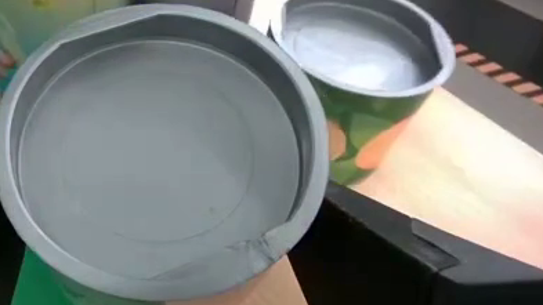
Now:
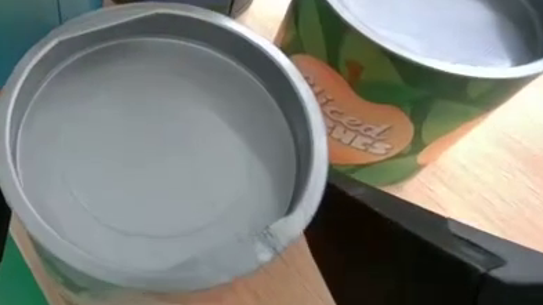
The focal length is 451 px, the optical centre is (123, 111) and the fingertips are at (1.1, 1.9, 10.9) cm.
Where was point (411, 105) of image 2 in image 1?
[338, 118]
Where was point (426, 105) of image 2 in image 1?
[348, 118]
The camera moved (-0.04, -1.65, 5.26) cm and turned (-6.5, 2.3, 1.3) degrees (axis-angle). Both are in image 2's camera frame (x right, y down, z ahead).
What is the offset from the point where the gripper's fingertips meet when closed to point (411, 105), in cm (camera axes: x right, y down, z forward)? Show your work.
Match in image 1: (338, 118)
Lens distortion: small
Corrected for the turn = (338, 118) rotated by (6.5, -2.3, -1.3) degrees = (317, 62)
Parallax in x = 317 - 411 = -94 px
Pixels from centre = 317 - 123 = 194 px
Depth = (focal length * move right - pixels from centre * move ahead) / parallax = (451 * (-0.04) - 194 * 5.26) / (-94) = (-18.04 - 1020.44) / (-94) = -1038.48 / (-94) = 11.0 cm
Right of the camera = (x - centre x) * depth / focal length = (411 - 123) * 11.0 / 451 = 7.0 cm
Down from the camera = (y - centre y) * depth / focal length = (105 - 111) * 11.0 / 451 = -0.1 cm
Offset = (right, down, depth) - fingertips = (7.0, -0.1, 11.0) - (1.1, 1.9, 10.9) = (5.9, -2.0, 0.1) cm
Is that point where the fingertips would close? no
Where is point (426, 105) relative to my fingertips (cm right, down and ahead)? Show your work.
Match in image 1: (348, 118)
Lens distortion: small
Corrected for the turn = (348, 118) rotated by (6.5, -2.3, -1.3) degrees = (326, 62)
Parallax in x = 326 - 426 = -100 px
Pixels from centre = 326 - 123 = 203 px
Depth = (focal length * move right - pixels from centre * move ahead) / parallax = (451 * (-0.04) - 203 * 5.26) / (-100) = (-18.04 - 1067.78) / (-100) = -1085.82 / (-100) = 10.9 cm
Right of the camera = (x - centre x) * depth / focal length = (426 - 123) * 10.9 / 451 = 7.3 cm
Down from the camera = (y - centre y) * depth / focal length = (105 - 111) * 10.9 / 451 = -0.1 cm
Offset = (right, down, depth) - fingertips = (7.3, -0.1, 10.9) - (1.1, 1.9, 10.9) = (6.2, -2.0, 0.0) cm
Is that point where the fingertips would close? no
